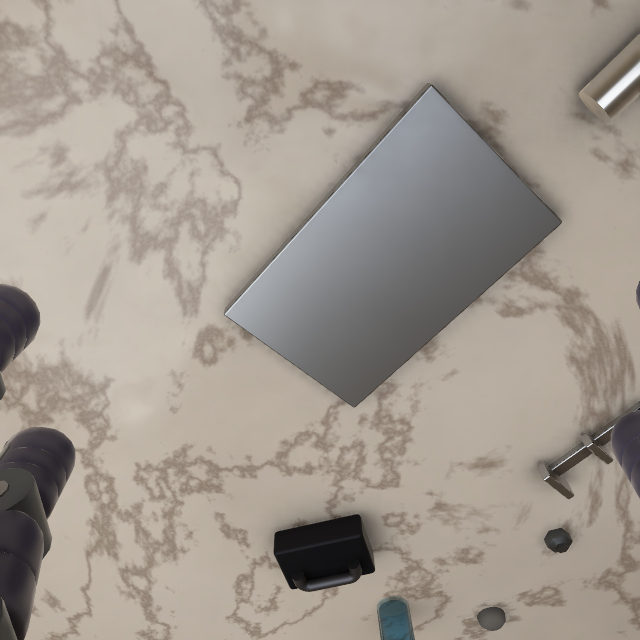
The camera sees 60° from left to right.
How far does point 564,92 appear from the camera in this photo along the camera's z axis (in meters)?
0.365

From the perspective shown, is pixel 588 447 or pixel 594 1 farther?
pixel 588 447

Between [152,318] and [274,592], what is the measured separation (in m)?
0.352

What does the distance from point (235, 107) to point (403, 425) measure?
0.985ft

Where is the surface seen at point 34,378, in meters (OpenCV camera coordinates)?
(-0.239, 0.049, 0.462)

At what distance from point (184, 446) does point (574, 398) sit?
0.351 metres

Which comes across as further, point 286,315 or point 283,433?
point 283,433

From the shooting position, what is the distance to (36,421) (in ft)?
1.588

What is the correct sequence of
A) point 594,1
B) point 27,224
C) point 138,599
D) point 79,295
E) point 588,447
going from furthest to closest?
point 138,599
point 588,447
point 79,295
point 27,224
point 594,1

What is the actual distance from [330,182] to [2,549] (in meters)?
0.318

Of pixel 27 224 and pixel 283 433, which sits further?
pixel 283 433

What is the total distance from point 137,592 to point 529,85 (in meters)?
0.608

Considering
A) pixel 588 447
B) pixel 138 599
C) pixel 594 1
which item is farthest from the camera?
pixel 138 599

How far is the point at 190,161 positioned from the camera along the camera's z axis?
38.0cm

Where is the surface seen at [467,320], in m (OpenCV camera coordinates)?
(0.119, 0.000, 0.447)

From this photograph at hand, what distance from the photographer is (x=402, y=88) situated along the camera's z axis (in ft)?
1.187

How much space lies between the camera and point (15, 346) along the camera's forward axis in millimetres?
134

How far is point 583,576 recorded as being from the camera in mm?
605

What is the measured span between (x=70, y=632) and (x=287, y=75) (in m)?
0.638

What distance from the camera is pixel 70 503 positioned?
53.2cm

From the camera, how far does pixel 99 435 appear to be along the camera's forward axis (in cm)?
49.3

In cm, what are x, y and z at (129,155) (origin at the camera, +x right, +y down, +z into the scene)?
(-13.0, -11.3, 37.7)

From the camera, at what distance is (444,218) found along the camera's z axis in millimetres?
392
